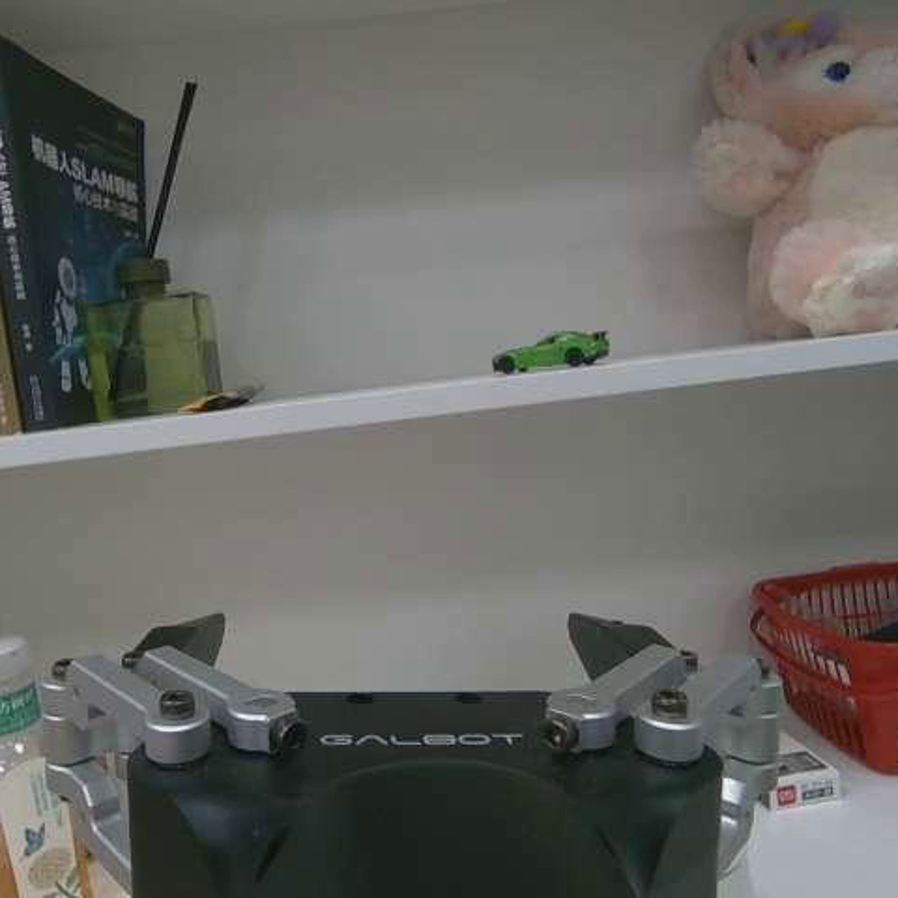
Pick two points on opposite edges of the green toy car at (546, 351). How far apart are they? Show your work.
Physical size ≈ 8.0 cm
Endpoints: (493, 358), (608, 344)
Size in pixels = √((608 - 493)² + (358 - 344)²) = 116 px
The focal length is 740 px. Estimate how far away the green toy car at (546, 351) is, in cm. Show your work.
Depth = focal length × physical size / size in pixels = 740 × 8.0 / 116 = 51.0 cm
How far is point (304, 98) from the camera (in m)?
0.654
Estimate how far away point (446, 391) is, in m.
0.449
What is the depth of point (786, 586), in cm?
70.5
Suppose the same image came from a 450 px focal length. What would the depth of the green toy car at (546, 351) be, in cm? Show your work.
Depth = focal length × physical size / size in pixels = 450 × 8.0 / 116 = 31.0 cm
